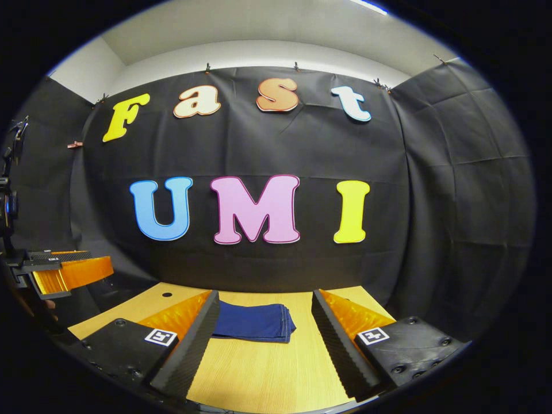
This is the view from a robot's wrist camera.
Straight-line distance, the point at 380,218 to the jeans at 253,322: 74.5 centimetres.
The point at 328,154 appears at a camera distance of 74.3 centimetres.
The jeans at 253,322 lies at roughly 55.1 centimetres from the camera.
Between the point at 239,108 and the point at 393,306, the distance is 144.0 centimetres.
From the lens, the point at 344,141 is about 74.7 centimetres away.
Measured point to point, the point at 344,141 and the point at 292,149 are 25.4 centimetres apart.
